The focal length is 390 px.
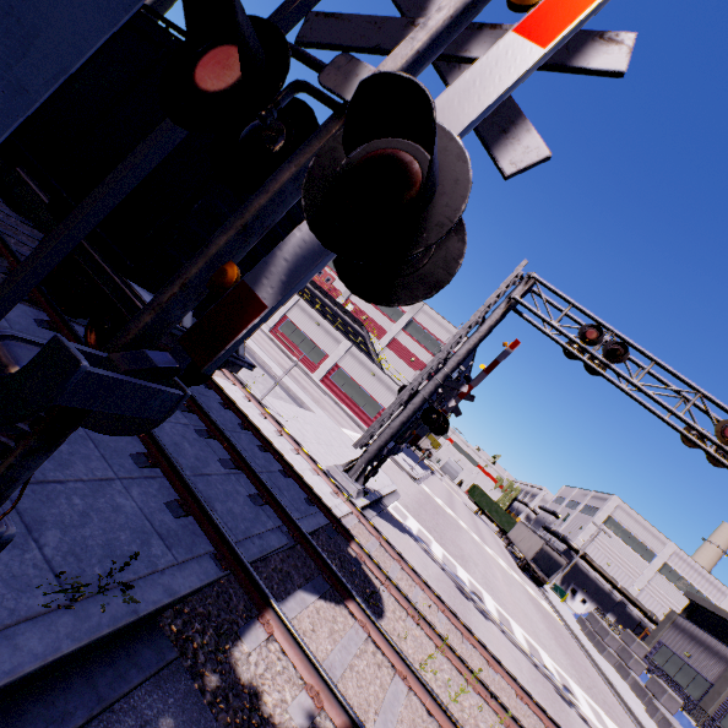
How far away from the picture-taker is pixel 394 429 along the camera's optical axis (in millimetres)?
12384

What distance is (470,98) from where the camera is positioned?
79.8 inches

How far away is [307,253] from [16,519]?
3385mm

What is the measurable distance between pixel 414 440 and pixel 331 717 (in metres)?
9.89

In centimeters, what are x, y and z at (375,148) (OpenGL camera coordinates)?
(5, 98, -179)

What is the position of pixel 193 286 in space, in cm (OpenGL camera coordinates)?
(-89, 40, -206)

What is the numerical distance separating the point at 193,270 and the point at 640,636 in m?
65.3

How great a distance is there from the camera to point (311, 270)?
1972 millimetres

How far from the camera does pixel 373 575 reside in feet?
27.0

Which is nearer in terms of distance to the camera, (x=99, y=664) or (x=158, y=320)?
(x=158, y=320)

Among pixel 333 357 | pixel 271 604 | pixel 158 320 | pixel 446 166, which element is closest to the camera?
pixel 446 166

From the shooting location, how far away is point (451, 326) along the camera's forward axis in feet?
151

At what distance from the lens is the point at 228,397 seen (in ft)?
32.5

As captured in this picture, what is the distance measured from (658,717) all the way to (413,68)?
32930mm

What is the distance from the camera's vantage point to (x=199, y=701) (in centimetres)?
344

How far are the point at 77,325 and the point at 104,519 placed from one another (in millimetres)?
4714

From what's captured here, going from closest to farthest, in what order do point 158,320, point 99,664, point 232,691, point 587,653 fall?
point 158,320 < point 99,664 < point 232,691 < point 587,653

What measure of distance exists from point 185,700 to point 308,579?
9.47 ft

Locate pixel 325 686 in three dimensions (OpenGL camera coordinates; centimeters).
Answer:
(-41, -346, -419)

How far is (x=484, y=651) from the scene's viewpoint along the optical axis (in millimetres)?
9260

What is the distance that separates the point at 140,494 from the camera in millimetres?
4662

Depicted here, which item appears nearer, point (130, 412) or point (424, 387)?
point (130, 412)

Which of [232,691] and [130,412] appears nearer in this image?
[130,412]
